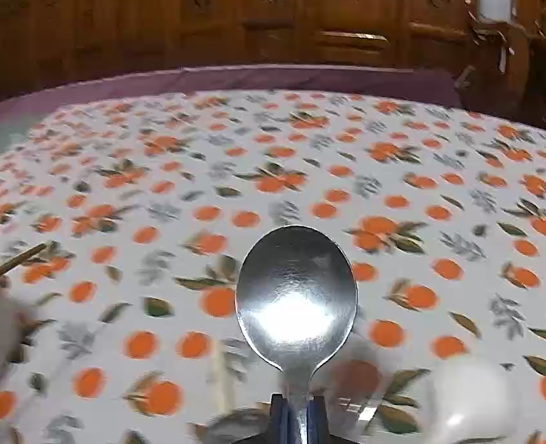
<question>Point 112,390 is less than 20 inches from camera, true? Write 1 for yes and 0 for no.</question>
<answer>1</answer>
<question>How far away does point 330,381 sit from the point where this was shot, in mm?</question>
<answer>198 millimetres</answer>
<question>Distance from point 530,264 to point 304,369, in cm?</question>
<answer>23.3 centimetres</answer>
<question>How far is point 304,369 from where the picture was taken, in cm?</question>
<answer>12.4 centimetres</answer>
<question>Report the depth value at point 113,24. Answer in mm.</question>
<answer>1269 millimetres</answer>
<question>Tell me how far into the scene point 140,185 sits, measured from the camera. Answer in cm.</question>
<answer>38.5 centimetres</answer>
